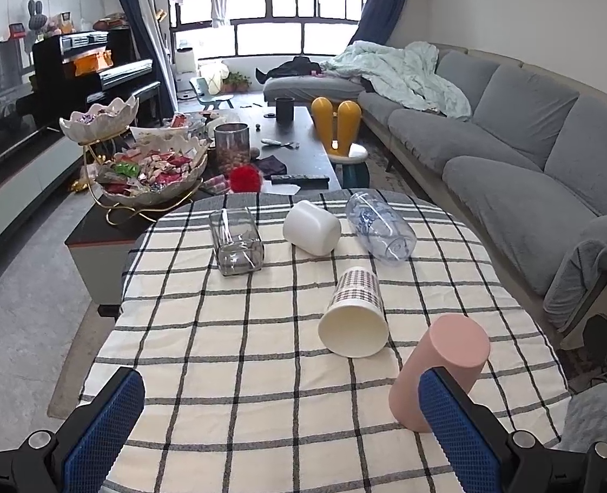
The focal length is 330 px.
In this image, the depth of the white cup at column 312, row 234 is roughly 46.7 centimetres.
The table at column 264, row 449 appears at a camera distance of 26.2 centimetres.
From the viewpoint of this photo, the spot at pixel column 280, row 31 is 403.3 centimetres away.
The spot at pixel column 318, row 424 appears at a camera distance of 28.7 centimetres.
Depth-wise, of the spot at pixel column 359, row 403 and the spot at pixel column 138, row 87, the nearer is the spot at pixel column 359, row 403.
